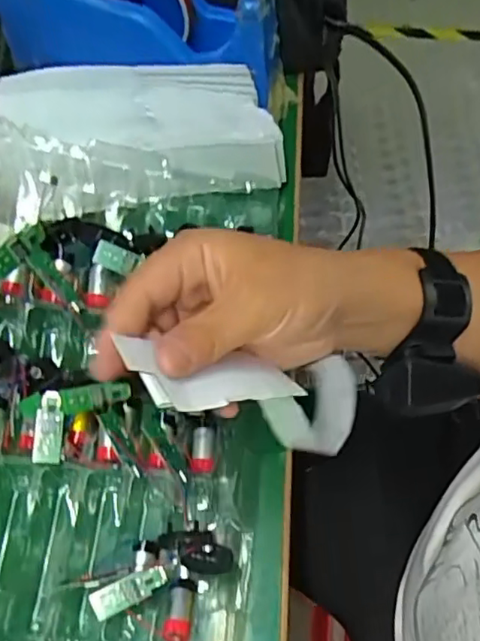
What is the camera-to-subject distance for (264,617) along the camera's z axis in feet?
1.13

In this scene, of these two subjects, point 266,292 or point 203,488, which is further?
point 203,488

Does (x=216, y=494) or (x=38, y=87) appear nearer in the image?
(x=216, y=494)

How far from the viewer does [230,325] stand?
272 mm

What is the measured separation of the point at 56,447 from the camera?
368 mm

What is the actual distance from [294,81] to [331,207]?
292 millimetres

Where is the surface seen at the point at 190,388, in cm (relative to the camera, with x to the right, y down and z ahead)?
(-2.1, 3.1, 26.1)

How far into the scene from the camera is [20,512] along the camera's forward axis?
15.05 inches

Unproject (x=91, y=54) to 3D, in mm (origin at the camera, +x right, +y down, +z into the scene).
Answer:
(-106, -188, 506)

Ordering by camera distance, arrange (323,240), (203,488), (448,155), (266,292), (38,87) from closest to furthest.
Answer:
1. (266,292)
2. (203,488)
3. (38,87)
4. (323,240)
5. (448,155)

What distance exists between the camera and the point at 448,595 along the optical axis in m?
0.33

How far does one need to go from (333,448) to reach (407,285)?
0.12 m

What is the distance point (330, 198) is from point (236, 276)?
54.9 centimetres

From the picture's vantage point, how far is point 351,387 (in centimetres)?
42.5

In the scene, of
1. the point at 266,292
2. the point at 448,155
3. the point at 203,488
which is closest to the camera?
the point at 266,292

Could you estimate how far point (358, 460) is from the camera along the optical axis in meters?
0.51

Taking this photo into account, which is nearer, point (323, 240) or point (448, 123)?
point (323, 240)

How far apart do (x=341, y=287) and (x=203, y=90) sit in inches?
9.44

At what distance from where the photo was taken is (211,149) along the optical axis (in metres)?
0.47

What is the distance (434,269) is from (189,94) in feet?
0.79

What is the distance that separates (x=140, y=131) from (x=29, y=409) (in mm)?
227

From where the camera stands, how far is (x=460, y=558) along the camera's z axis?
1.081 ft

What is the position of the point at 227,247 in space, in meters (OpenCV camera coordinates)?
(-0.004, -0.031, 0.293)
